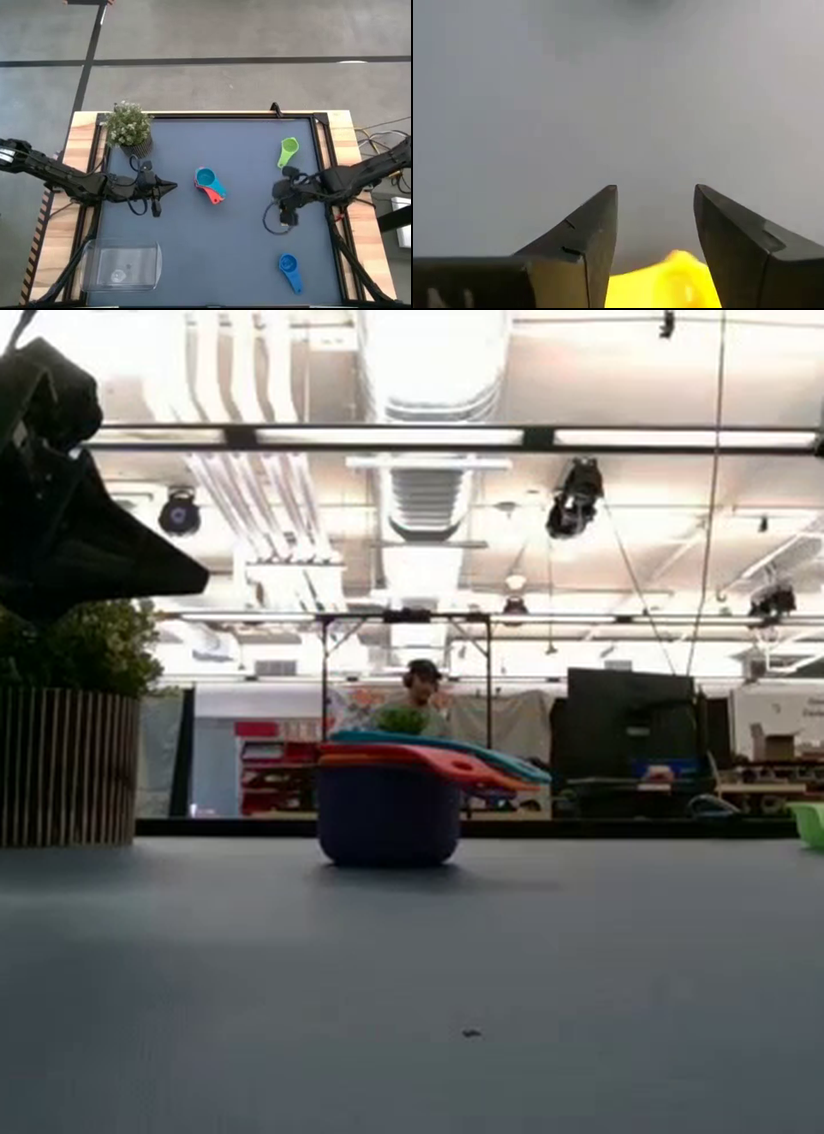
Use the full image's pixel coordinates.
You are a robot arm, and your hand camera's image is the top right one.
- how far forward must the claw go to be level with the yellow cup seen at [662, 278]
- about 0.031 meters
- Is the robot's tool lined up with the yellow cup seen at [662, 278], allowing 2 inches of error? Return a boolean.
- false
